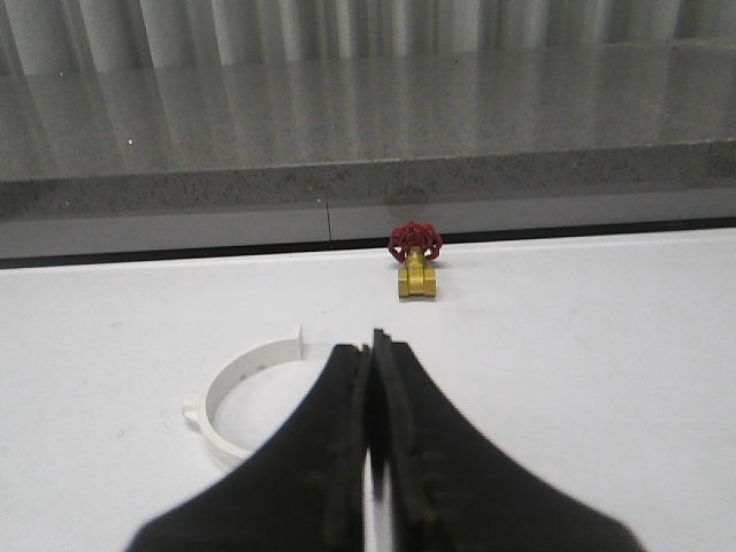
For the surface at (234,489) versus the surface at (192,51), the deeper object is the surface at (192,51).
The z-distance from the camera to the surface at (319,213) is 23.1 in.
As the crow flies, the surface at (446,452) to the surface at (319,213) is 20.3 in.
